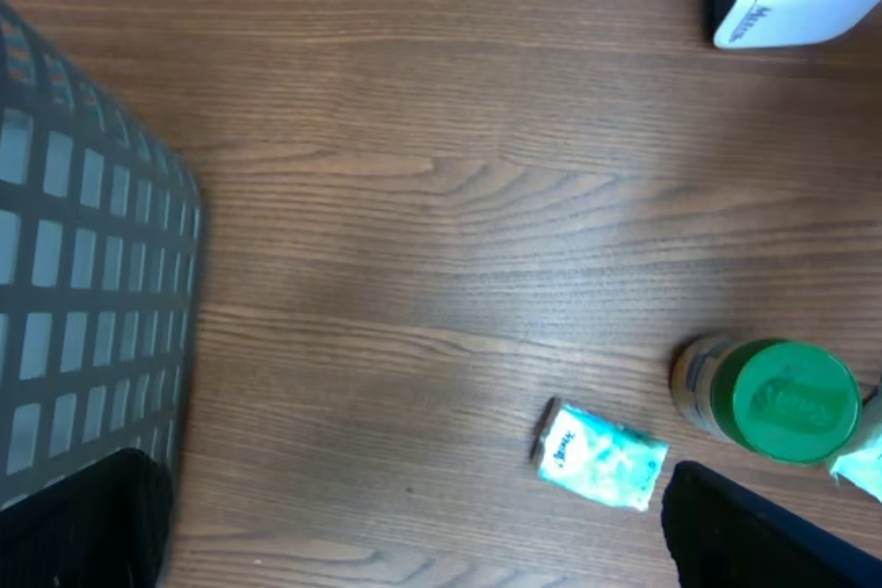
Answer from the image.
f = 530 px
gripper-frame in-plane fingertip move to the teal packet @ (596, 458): right 120 mm, then down 173 mm
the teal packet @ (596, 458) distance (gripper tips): 285 mm
